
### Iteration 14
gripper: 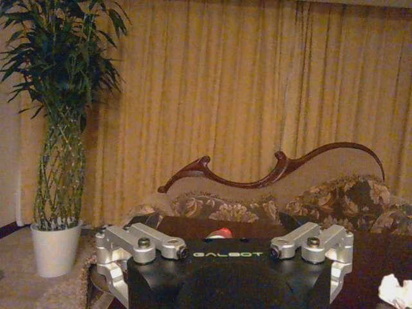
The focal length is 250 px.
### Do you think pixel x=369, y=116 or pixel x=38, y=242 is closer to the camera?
The closer one is pixel x=38, y=242.

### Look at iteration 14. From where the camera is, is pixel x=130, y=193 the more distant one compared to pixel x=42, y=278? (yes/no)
yes

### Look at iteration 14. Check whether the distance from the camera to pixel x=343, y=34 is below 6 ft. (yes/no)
no


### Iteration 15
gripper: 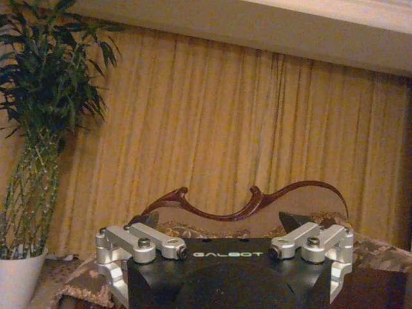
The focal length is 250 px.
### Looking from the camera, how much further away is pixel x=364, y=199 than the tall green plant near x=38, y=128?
Depth difference is 3.2 ft.

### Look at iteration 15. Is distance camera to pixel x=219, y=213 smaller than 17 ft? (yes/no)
yes

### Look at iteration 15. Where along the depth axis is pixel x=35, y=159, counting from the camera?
5.5 ft or so.

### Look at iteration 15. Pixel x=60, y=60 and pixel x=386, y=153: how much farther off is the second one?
The gap is 3.4 ft.

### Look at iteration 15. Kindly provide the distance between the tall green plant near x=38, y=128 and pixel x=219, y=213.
Estimated: 5.4 ft.

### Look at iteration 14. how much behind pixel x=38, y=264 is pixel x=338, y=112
Depth difference is 2.2 ft.

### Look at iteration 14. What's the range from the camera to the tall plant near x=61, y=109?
That's 5.6 ft.

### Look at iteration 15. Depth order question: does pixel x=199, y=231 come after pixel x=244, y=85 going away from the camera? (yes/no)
no

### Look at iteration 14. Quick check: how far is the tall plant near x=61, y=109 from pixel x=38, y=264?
About 3.5 ft, straight-line.

